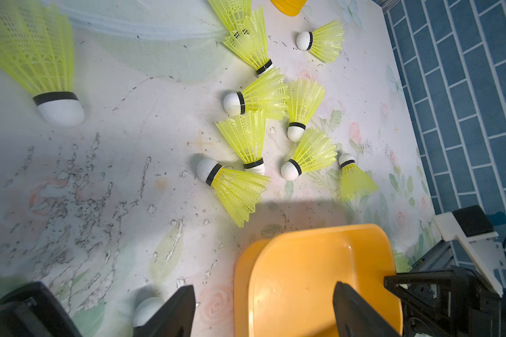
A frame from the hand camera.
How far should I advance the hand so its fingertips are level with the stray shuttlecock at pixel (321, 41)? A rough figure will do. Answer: 0.35 m
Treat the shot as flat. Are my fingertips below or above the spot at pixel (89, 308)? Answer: above
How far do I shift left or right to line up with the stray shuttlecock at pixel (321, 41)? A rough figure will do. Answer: right 0.10 m
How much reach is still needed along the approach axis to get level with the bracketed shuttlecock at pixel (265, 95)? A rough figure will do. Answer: 0.20 m
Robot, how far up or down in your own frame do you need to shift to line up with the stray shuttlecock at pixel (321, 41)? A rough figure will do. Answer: up 0.14 m
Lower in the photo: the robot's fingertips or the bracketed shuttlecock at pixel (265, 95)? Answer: the robot's fingertips
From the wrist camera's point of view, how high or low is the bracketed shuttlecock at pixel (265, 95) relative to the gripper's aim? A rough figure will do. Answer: up 0.07 m
